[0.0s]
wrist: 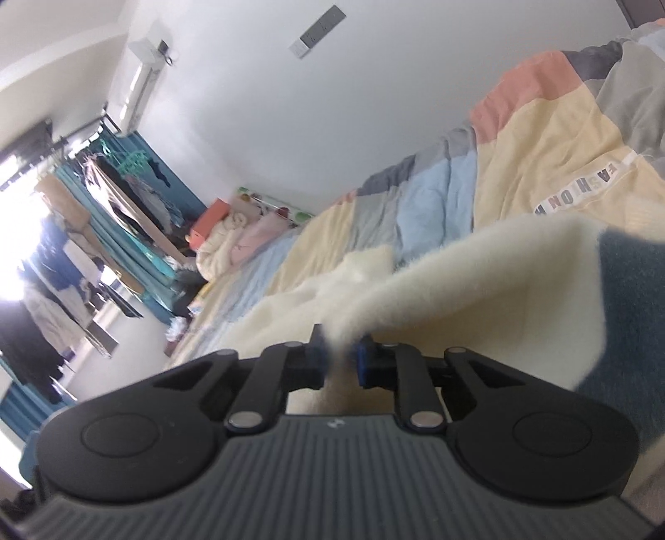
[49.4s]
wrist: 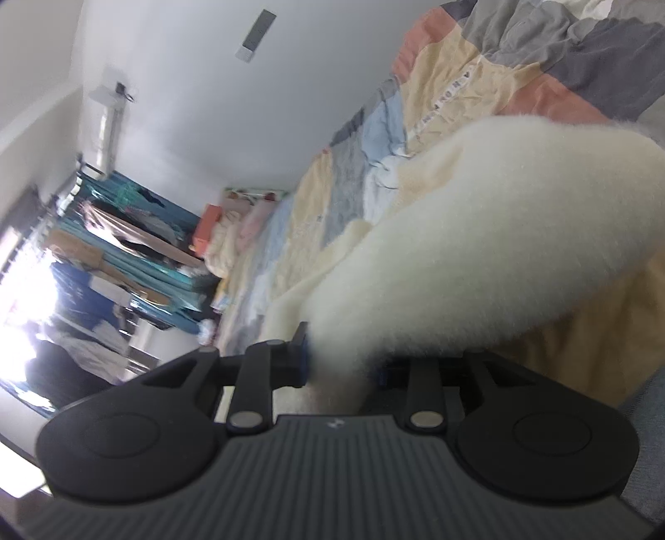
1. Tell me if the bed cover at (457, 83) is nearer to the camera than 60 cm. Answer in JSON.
{"value": true}
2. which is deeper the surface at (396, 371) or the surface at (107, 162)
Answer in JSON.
{"value": "surface at (107, 162)"}
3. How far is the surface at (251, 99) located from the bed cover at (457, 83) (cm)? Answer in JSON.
{"value_cm": 159}
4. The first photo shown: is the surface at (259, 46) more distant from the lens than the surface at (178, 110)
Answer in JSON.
{"value": false}
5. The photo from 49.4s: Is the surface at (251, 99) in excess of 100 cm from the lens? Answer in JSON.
{"value": true}
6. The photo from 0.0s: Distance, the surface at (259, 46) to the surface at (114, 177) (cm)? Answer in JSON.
{"value_cm": 112}
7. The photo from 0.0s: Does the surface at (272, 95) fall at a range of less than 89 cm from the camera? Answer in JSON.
{"value": false}
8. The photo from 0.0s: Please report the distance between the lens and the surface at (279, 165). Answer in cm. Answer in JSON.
{"value_cm": 186}
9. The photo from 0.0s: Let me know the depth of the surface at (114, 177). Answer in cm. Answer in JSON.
{"value_cm": 144}
